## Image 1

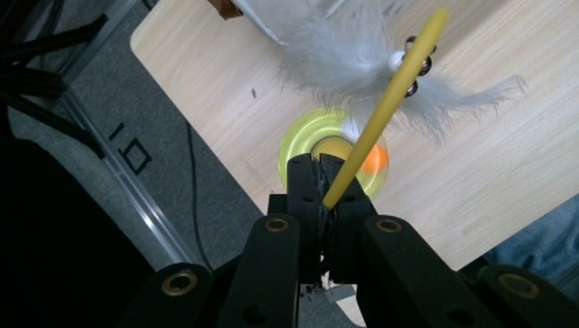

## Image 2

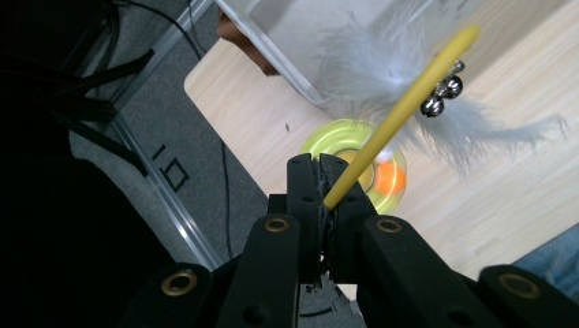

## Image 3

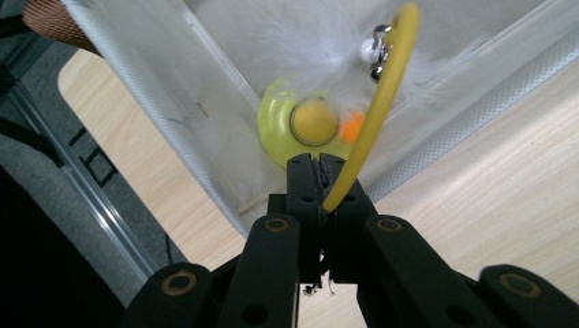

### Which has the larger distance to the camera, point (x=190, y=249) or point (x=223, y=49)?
point (x=190, y=249)

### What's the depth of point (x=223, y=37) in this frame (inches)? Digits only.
12.1

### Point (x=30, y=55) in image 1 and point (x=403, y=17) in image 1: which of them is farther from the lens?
point (x=30, y=55) in image 1

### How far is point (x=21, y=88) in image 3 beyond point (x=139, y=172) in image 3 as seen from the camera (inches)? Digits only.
30.1

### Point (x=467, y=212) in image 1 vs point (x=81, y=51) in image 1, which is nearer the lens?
point (x=467, y=212) in image 1

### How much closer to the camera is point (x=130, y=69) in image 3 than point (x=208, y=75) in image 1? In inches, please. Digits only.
13.4

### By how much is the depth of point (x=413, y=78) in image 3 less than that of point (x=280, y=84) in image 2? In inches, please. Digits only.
9.9

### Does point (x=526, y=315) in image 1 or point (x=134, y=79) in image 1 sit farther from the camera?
point (x=134, y=79) in image 1

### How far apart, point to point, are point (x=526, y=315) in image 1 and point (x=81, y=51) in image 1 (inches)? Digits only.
63.2

